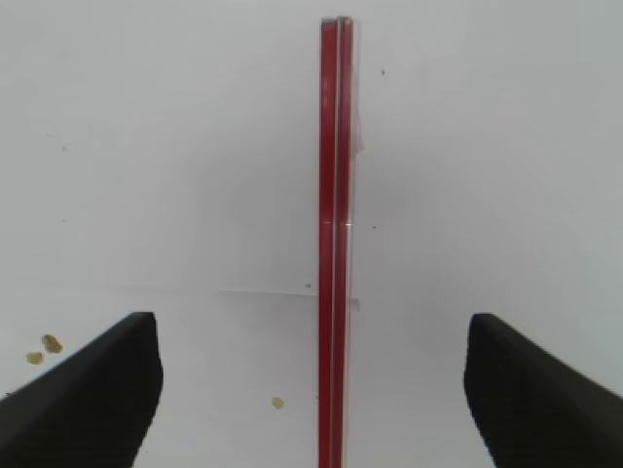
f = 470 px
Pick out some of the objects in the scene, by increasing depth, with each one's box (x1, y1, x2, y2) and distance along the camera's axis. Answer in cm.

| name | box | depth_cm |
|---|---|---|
| red stick | [331, 18, 353, 468] | 16.9 |
| small brown crumb | [41, 334, 63, 354] | 19.4 |
| small brown crumb | [26, 352, 44, 365] | 19.7 |

